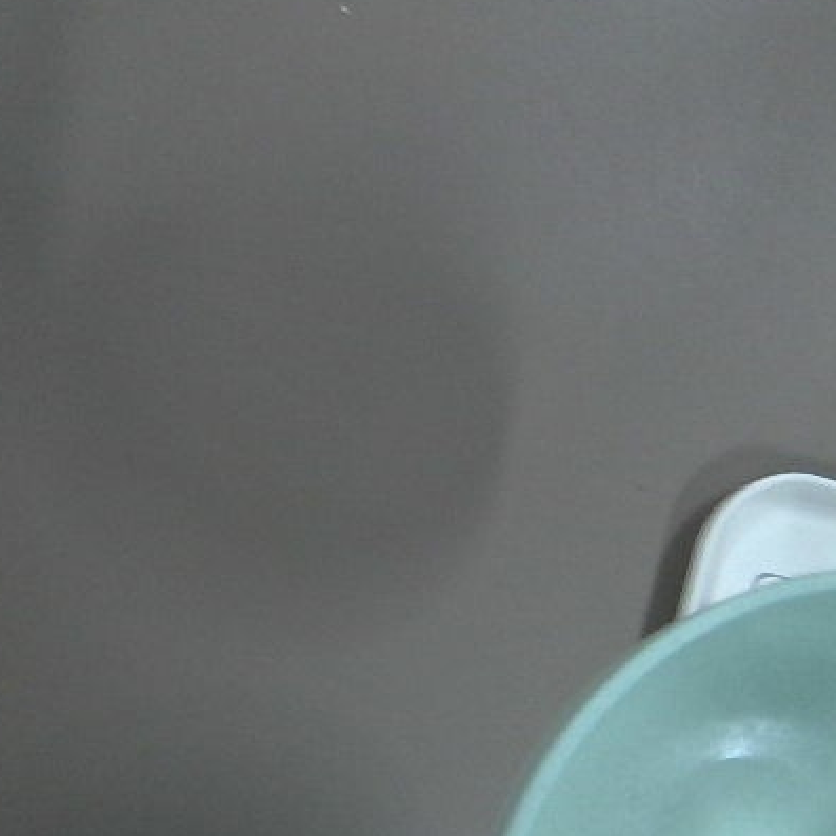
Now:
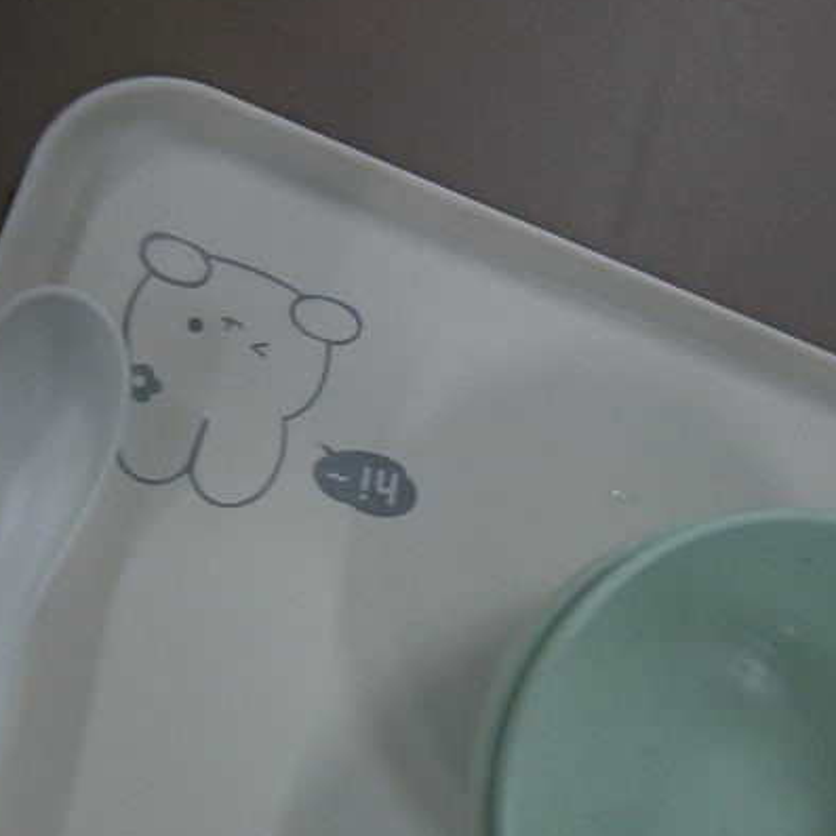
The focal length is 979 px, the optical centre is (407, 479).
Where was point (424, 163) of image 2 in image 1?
out of view
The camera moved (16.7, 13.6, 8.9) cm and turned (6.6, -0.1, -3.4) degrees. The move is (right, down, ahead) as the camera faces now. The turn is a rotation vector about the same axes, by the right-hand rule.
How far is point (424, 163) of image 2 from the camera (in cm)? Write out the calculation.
In image 1: out of view, so can't triangulate
Depth by eye ≈ 27.0 cm
